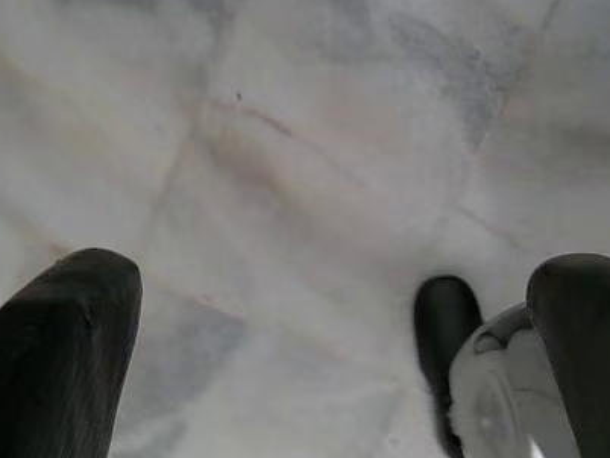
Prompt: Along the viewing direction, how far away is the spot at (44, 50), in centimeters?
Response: 63.3 cm

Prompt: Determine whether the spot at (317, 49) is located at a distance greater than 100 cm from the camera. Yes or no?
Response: no

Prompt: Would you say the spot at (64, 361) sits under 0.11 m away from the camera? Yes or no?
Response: yes

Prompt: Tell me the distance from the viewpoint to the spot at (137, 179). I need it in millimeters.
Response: 637 mm

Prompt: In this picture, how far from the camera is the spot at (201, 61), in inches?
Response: 24.6 in

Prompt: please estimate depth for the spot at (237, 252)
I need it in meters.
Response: 0.636 m

